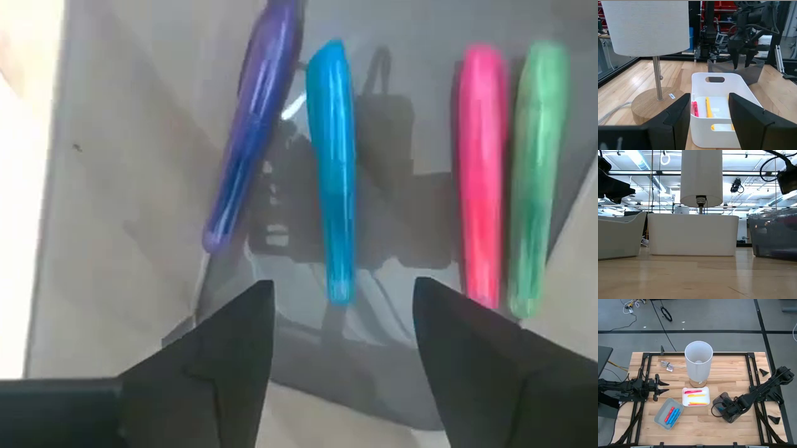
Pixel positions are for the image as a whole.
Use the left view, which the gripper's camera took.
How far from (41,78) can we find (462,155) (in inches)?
6.34

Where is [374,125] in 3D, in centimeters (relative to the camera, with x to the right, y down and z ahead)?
(2.7, -3.5, 14.2)

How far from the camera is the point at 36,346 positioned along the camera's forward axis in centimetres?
18.8

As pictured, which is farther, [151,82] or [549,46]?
[151,82]

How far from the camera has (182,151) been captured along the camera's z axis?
6.14 inches

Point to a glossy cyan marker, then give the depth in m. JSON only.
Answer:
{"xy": [334, 162], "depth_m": 0.130}

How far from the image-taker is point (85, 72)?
155 mm

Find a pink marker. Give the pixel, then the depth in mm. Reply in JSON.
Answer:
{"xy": [479, 175], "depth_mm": 131}

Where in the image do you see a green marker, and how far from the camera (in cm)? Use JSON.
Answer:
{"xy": [536, 175], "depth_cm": 12.8}

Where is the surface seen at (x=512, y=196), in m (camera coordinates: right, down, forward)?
(0.072, -0.009, 0.134)

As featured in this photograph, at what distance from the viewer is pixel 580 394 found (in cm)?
5.1

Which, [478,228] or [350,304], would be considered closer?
[478,228]

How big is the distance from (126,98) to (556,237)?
0.17m

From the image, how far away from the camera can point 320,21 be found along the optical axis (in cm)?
13.7

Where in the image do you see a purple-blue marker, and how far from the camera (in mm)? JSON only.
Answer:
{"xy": [250, 125], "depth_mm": 144}

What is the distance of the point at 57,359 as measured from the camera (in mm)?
188

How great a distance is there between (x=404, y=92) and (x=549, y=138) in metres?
0.05

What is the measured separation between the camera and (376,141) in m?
0.14

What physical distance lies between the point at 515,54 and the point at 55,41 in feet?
0.55

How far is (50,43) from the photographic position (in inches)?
6.11

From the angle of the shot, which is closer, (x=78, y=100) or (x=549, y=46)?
(x=549, y=46)
